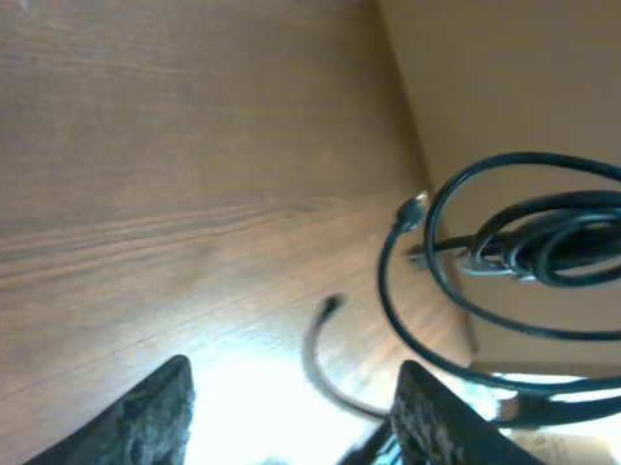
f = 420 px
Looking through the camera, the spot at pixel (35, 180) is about 0.315 m away.
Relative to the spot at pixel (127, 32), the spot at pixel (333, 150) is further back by 0.227 m.
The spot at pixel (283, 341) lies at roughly 0.476 m from the camera.
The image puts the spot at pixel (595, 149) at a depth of 0.719 m.
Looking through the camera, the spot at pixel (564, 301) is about 0.786 m away.
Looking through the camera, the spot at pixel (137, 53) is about 0.407 m away.
